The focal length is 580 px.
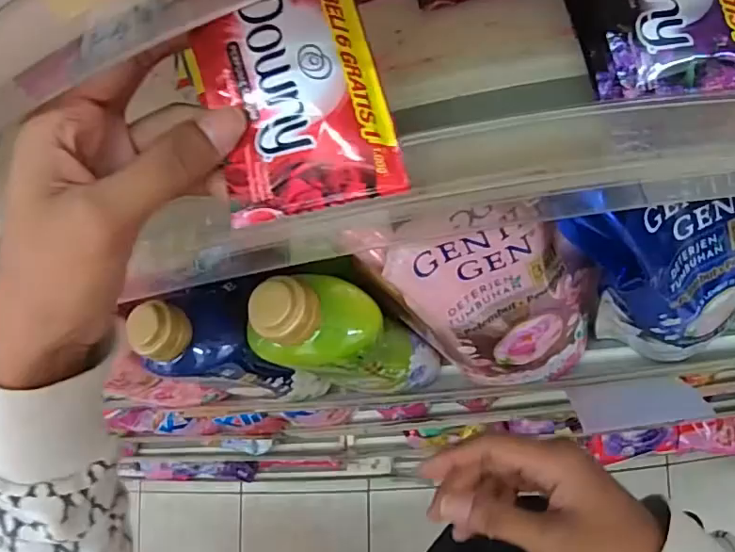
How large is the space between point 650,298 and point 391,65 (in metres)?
0.219

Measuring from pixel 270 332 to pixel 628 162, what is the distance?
8.68 inches

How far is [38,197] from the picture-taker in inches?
6.74

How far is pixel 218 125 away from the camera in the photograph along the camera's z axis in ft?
0.650

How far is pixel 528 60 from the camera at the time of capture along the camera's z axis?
26.2cm

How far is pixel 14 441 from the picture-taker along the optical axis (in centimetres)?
20.1

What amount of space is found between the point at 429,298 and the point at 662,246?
0.150 m

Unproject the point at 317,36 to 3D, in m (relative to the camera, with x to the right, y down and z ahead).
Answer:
(-0.017, -0.089, 0.203)

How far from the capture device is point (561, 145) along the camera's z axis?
0.739 feet

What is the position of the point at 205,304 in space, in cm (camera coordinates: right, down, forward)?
(-12.1, 2.0, 42.0)

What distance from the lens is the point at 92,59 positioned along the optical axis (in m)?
0.153

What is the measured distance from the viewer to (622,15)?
0.625 feet

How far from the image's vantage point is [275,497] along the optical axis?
4.824 feet

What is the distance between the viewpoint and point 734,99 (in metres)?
0.183

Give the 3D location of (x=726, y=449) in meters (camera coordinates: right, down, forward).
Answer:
(0.740, 0.328, 0.978)
